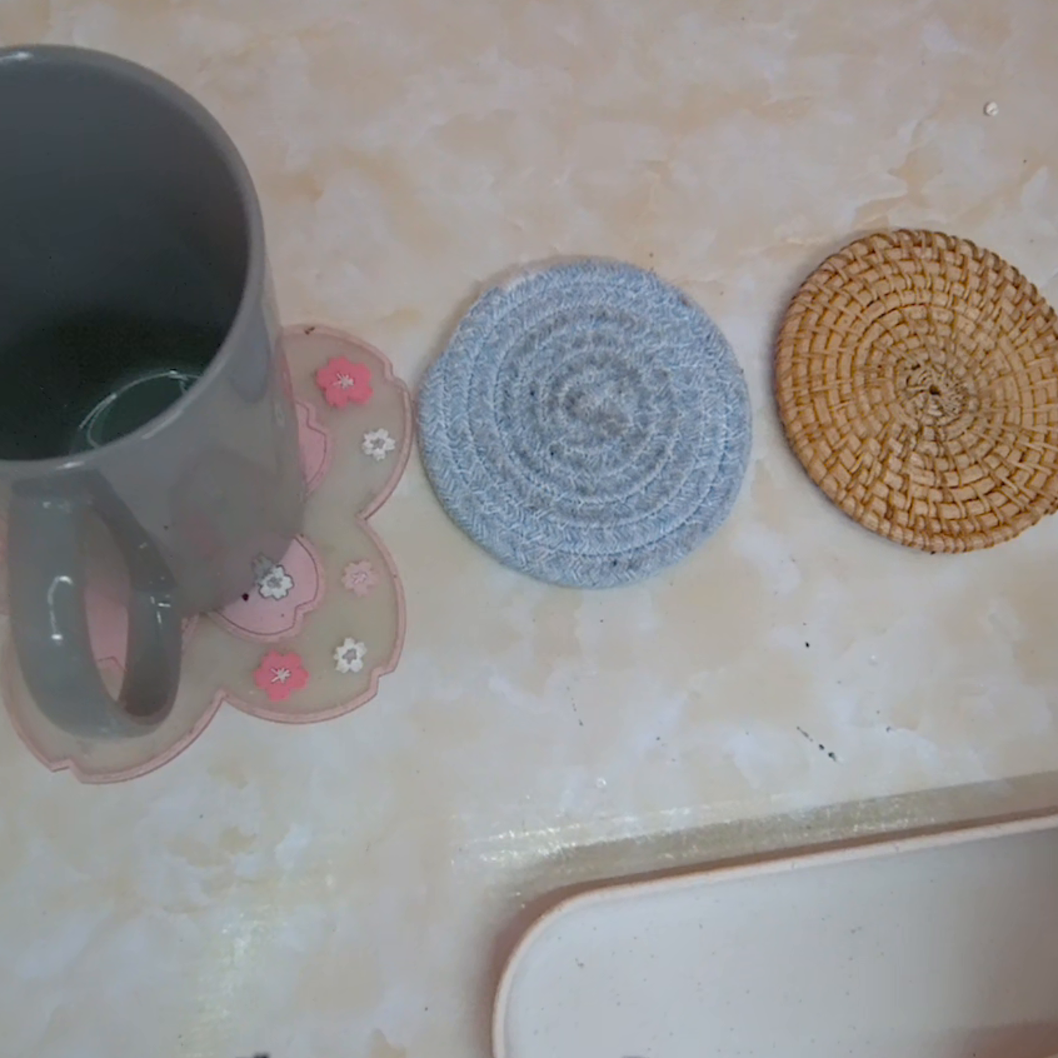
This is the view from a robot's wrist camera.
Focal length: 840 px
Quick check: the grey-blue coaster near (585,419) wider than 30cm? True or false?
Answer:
False.
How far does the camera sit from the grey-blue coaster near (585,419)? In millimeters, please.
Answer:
271mm.
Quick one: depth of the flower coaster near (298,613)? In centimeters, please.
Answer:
25.7cm.
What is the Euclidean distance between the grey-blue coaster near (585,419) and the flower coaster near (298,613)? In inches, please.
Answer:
4.3in.
